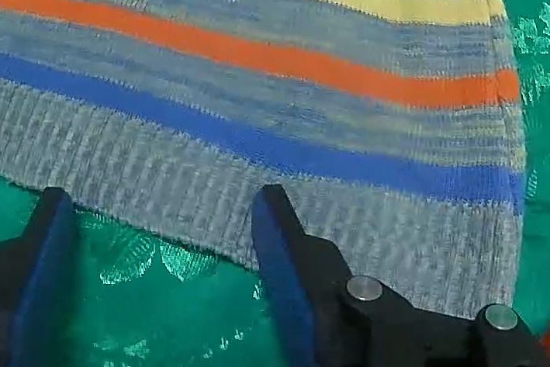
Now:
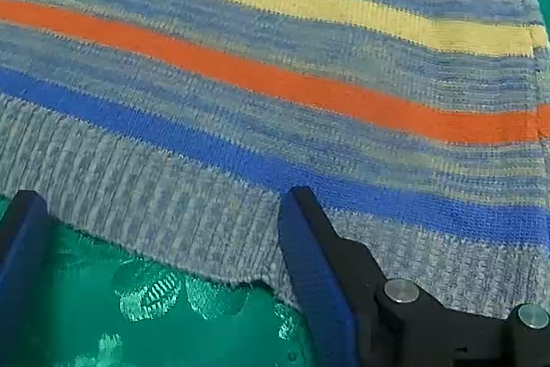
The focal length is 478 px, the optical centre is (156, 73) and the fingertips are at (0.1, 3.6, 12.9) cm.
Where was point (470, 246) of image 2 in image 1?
[436, 205]
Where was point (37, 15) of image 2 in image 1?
out of view
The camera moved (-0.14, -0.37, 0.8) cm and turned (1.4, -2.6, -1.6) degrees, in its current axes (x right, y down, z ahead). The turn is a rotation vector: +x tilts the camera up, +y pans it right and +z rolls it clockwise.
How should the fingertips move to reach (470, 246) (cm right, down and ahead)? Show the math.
In image 1: (436, 205)
Lens distortion: too large to triangulate
Estimated depth ≈ 8.8 cm
Right of the camera ≈ 7.3 cm
Down from the camera ≈ 4.1 cm
From the fingertips = (right, down, depth) - fingertips = (7.3, 4.1, 8.8) - (0.1, 3.6, 12.9) = (7.2, 0.5, -4.1) cm
Is that point where the fingertips would close? no
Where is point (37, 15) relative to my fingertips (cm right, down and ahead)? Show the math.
In image 1: out of view, so can't triangulate
Estimated depth ≈ 14.8 cm
Right of the camera = (x - centre x) * depth / focal length = (37 - 156) * 14.8 / 478 = -3.7 cm
Down from the camera = (y - centre y) * depth / focal length = (15 - 73) * 14.8 / 478 = -1.8 cm
From the fingertips = (right, down, depth) - fingertips = (-3.7, -1.8, 14.8) - (0.1, 3.6, 12.9) = (-3.8, -5.4, 1.9) cm
Is that point where the fingertips would close? no
